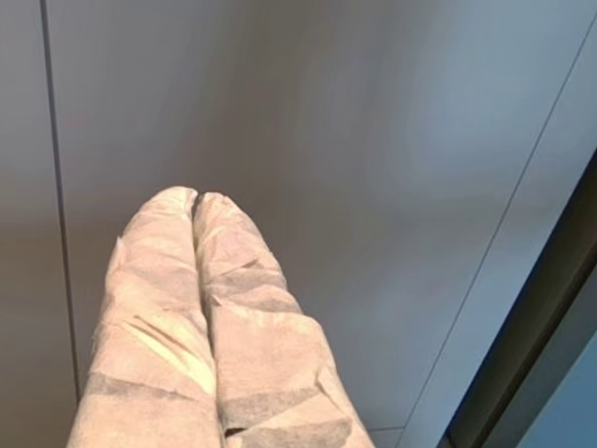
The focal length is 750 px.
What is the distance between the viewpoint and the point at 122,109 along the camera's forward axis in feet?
2.086

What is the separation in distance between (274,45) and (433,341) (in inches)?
20.24

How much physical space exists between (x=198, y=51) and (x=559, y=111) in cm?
36.5

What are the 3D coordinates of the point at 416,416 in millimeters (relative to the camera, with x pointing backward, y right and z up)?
(-1144, 167, -281)

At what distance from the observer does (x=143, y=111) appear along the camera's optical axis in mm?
644

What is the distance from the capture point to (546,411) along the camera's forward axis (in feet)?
3.376

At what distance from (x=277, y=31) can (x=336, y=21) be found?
4.9 cm

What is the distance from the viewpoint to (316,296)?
0.887m

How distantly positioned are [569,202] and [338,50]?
0.395 meters

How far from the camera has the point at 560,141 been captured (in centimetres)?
81.8

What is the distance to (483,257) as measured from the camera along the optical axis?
919 mm

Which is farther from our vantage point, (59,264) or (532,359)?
(532,359)

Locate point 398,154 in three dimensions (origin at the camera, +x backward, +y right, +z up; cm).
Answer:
(-76.7, 9.2, 6.6)

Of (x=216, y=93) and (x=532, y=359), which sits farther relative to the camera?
(x=532, y=359)

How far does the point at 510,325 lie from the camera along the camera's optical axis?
106.3 centimetres

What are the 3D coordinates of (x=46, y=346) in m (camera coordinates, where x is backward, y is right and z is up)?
(-0.826, -0.289, -0.141)

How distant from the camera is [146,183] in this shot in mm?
697

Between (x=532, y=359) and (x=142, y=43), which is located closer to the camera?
(x=142, y=43)

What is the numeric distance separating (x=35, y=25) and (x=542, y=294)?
2.300 feet

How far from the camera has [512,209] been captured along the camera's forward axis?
869mm

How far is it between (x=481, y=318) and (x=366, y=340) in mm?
146
